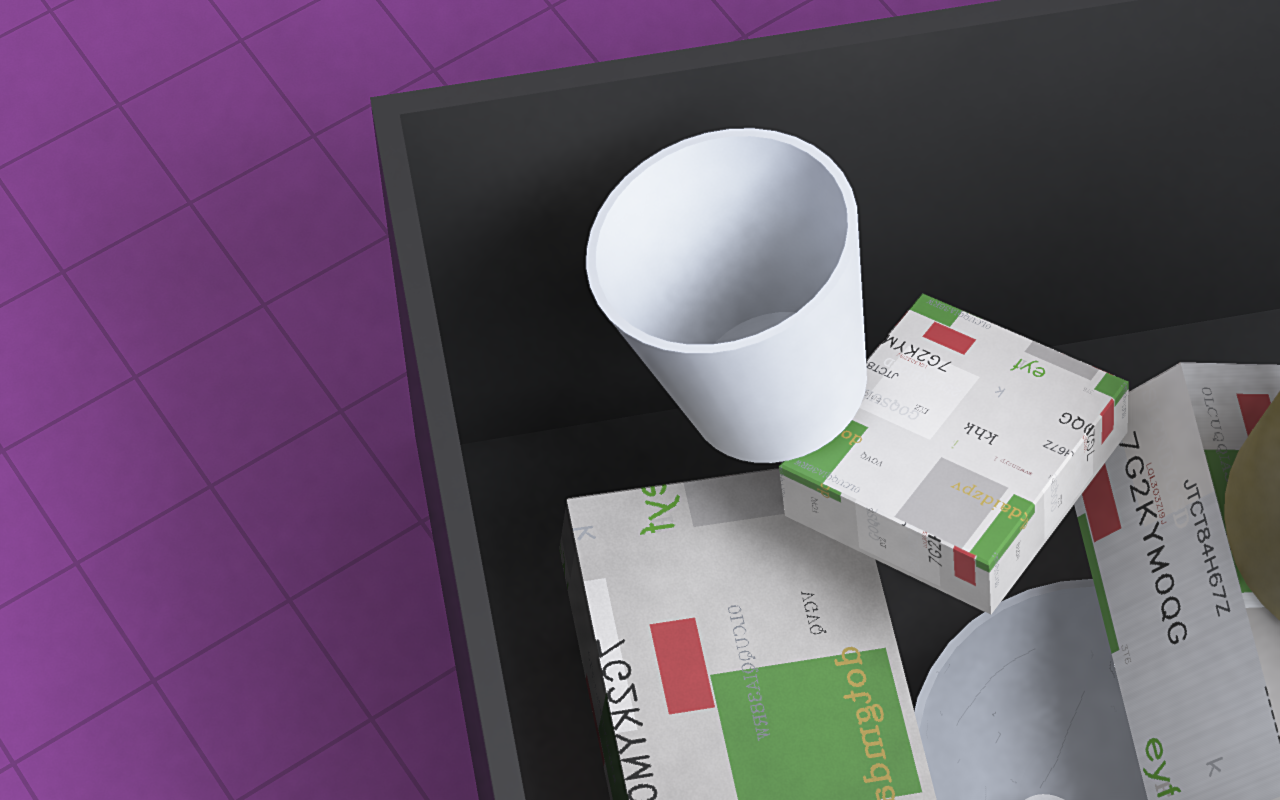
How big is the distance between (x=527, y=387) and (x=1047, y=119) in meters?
0.218

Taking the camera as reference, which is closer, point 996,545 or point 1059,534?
point 996,545

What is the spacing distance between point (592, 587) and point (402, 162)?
6.52 inches

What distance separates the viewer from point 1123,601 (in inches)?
37.80

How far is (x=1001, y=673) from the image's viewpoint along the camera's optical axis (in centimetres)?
103.8

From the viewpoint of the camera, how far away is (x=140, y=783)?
1041mm

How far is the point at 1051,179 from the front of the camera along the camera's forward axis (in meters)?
1.021

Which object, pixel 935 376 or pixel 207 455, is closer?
pixel 935 376

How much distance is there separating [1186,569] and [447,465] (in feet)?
0.808

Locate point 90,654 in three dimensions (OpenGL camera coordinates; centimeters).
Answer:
(-19.9, -9.2, -106.5)

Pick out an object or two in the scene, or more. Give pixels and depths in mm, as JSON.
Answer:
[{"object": "box", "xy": [960, 452], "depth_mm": 928}]

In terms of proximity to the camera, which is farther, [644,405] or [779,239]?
[644,405]

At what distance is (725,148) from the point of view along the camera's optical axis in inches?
35.91

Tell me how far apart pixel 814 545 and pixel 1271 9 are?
0.762 ft

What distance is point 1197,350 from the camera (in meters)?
1.125

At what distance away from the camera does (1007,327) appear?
1.107 metres

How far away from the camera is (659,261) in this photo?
0.930m

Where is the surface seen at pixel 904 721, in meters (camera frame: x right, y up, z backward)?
(0.087, -0.106, -0.969)
